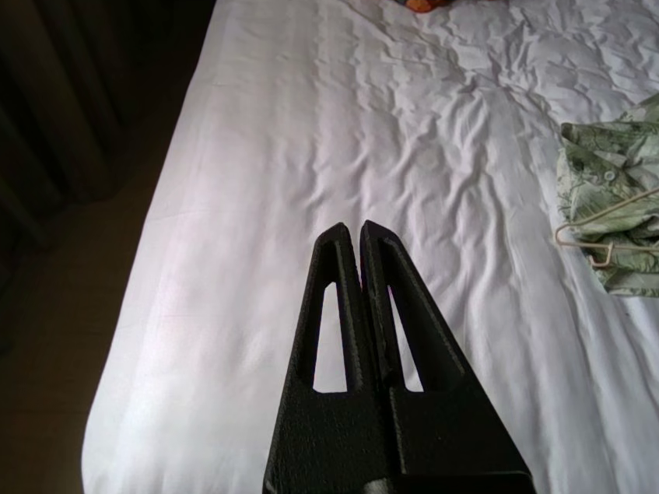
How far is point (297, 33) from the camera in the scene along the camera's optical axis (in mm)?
940

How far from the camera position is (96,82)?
1371mm

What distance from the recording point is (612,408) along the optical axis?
52.2 cm

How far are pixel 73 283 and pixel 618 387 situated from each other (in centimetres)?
125.7

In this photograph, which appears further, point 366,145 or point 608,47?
point 608,47

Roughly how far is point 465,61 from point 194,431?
74.8cm

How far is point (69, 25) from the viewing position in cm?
121.4

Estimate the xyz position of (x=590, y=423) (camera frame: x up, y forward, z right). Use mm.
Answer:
(-180, 512, 264)

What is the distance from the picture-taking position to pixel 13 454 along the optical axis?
1.041 meters

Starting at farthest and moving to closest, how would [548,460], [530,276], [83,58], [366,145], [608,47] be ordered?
[83,58]
[608,47]
[366,145]
[530,276]
[548,460]

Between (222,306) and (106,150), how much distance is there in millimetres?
1149

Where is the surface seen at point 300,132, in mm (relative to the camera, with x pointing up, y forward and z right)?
(175, 775, -46)

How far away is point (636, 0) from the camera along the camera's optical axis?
3.272ft

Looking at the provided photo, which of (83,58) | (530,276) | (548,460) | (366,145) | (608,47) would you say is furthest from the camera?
(83,58)

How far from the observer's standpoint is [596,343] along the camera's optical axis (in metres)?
0.566

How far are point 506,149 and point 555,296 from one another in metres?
0.253

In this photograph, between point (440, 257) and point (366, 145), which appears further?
point (366, 145)

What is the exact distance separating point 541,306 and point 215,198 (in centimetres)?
44.0

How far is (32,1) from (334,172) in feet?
2.614

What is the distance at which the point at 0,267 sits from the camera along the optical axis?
51.13 inches

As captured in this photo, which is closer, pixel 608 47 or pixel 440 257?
pixel 440 257

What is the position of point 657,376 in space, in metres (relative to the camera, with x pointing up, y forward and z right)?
(-0.139, 0.542, 0.350)

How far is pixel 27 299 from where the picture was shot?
4.229 feet
